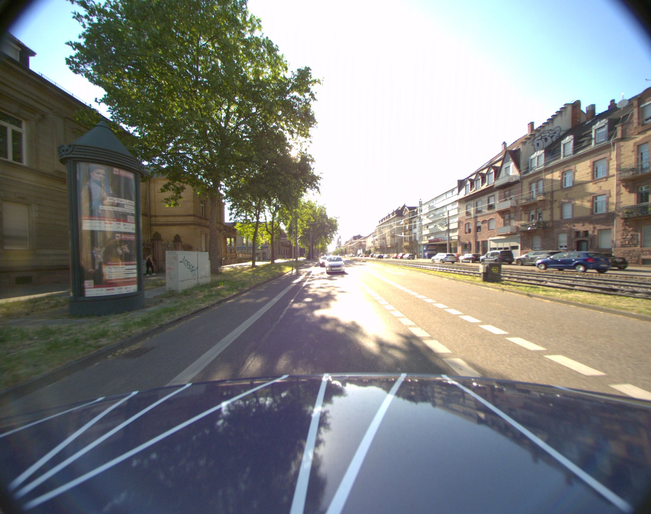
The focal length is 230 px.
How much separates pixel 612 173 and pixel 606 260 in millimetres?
14102

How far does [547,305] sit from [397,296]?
4205 mm

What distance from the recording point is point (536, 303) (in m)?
6.84

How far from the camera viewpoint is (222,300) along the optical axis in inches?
331

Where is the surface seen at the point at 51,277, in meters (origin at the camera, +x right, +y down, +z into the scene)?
(-13.58, 0.87, 11.26)

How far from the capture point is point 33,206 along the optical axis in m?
10.7

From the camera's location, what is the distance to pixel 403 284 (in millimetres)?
11992

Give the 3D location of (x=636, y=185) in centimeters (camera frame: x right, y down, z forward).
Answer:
(2628, -625, 1941)

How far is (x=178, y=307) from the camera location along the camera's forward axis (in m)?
7.05

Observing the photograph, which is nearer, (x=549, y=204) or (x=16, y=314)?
(x=16, y=314)

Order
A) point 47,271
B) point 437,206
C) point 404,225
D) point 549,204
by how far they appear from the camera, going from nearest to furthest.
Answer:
point 47,271, point 549,204, point 437,206, point 404,225

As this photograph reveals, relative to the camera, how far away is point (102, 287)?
5.91 metres

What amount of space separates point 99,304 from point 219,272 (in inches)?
427

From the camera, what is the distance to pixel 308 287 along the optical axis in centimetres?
1248

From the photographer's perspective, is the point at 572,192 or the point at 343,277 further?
the point at 572,192

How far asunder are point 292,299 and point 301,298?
0.43 m

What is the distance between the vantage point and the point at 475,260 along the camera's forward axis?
3387cm

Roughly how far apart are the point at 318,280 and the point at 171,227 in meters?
18.4

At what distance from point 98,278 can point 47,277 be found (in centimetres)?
935

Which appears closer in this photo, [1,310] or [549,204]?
[1,310]

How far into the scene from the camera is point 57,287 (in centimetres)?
1117

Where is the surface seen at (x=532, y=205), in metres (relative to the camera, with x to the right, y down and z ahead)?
(26.27, -6.92, 29.16)

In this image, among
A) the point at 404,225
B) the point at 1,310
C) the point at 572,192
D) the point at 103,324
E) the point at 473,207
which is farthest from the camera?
the point at 404,225
